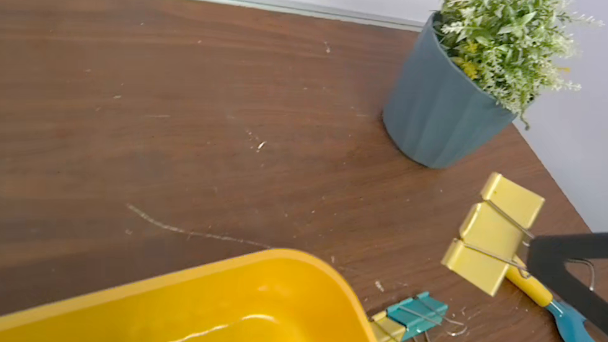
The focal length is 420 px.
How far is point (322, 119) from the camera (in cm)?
44.7
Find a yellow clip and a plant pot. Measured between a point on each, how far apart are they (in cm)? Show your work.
Yellow clip: at (481, 251), depth ≈ 19.9 cm
Plant pot: at (440, 118), depth ≈ 41.8 cm
Offset across the image ≈ 7.9 cm
Depth offset = 41.8 − 19.9 = 21.9 cm
Total distance = √(offset across the image² + depth offset²) = √(7.9² + 21.9²) = 23.3 cm
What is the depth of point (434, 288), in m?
0.385
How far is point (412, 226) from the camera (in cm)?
41.7
